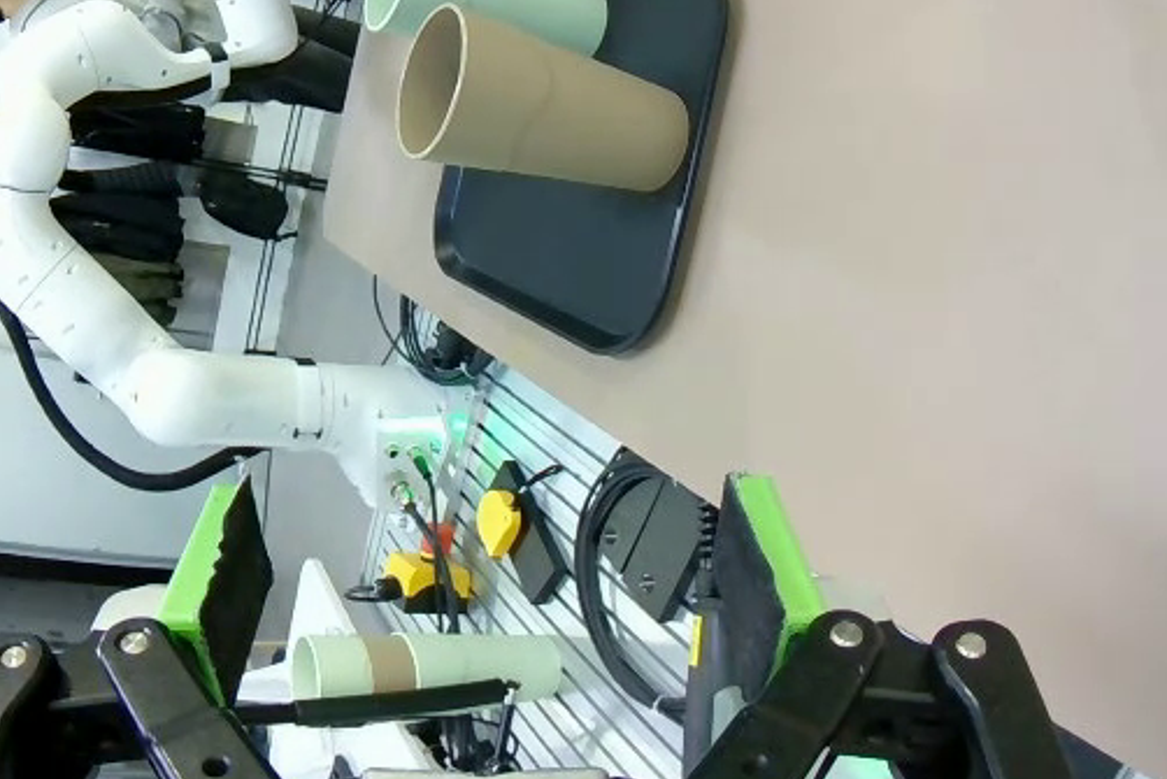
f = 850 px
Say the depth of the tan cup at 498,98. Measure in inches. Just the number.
16.7
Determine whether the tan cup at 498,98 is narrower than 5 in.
Yes.
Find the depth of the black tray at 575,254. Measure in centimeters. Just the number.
58.6
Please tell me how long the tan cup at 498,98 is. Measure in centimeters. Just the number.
16.9
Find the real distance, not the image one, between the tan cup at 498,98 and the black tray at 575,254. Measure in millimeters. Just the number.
190
